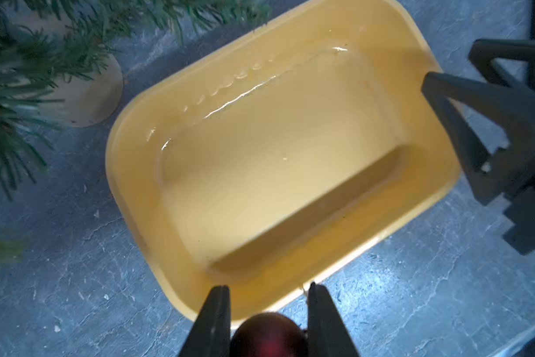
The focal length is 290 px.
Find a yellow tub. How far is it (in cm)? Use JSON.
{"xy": [283, 152], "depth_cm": 27.2}
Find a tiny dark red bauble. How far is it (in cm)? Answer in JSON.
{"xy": [268, 346], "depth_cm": 7.5}
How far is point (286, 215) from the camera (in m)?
0.266
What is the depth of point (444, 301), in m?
0.267
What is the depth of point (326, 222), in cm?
26.6
